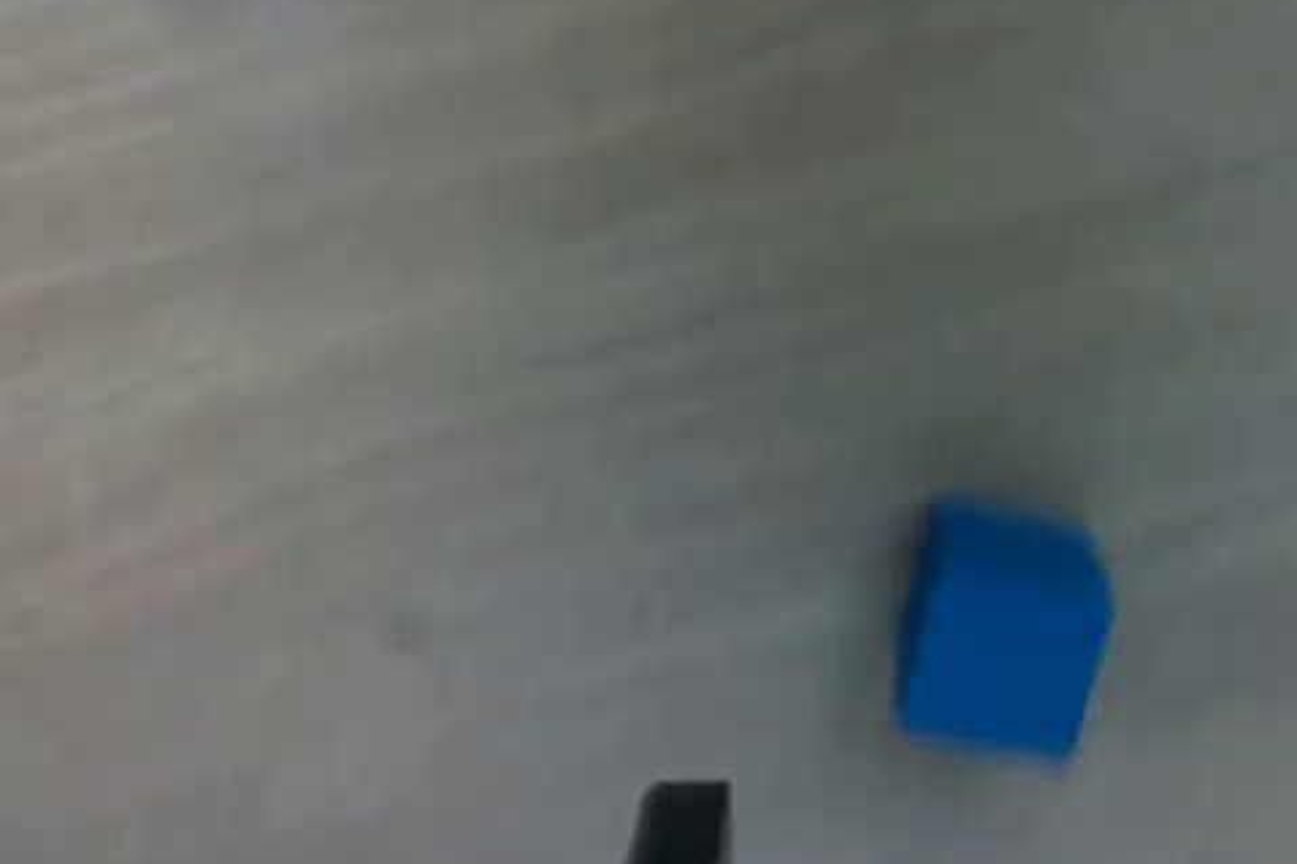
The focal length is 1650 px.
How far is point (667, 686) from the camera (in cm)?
26.3
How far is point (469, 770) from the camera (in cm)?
26.6
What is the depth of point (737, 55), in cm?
23.9
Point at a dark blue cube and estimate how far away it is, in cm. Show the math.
Pixel: (1008, 621)
Endpoints: (975, 748), (1034, 514)
Span in pixels = sqrt((1034 - 975)**2 + (748 - 514)**2) = 241 px
Actual span ~ 3.6 cm
Distance from the camera = focal length * actual span / span in pixels = 1650 * 3.6 / 241 = 24.6 cm
